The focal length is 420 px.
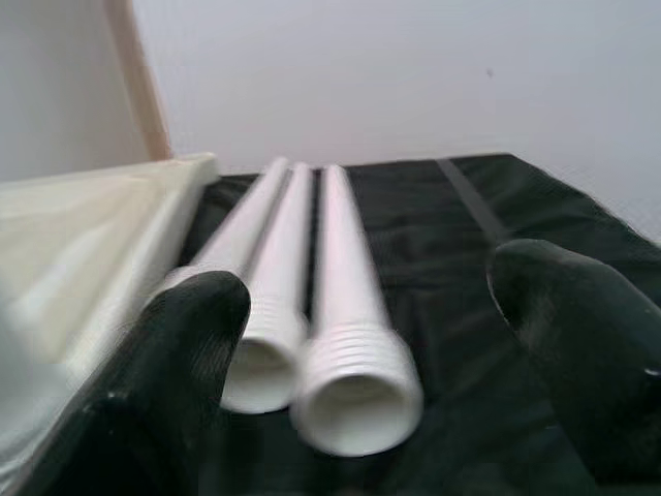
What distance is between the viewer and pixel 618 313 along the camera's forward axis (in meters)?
0.07

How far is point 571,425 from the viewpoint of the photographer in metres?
0.07

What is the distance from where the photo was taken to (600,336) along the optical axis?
0.212 feet

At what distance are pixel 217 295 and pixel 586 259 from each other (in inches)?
2.84

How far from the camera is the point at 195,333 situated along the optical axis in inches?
2.87

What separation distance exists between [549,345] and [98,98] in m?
0.96

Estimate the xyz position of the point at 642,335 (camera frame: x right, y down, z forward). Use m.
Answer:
(0.046, 0.014, 0.061)

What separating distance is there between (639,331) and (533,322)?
0.066 ft

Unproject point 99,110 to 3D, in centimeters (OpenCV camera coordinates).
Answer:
(-46.9, -26.7, 84.0)

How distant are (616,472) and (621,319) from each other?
23 mm

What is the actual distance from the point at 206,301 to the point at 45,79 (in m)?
0.97

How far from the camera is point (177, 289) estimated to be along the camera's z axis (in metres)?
0.08

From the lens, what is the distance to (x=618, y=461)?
63mm

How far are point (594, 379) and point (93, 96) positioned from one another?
97.8cm

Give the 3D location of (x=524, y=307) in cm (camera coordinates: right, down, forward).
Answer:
(3.9, 1.3, 8.4)

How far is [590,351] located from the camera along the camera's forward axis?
65 millimetres

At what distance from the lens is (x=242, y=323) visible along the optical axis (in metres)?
0.09

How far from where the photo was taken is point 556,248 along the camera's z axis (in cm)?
8.8
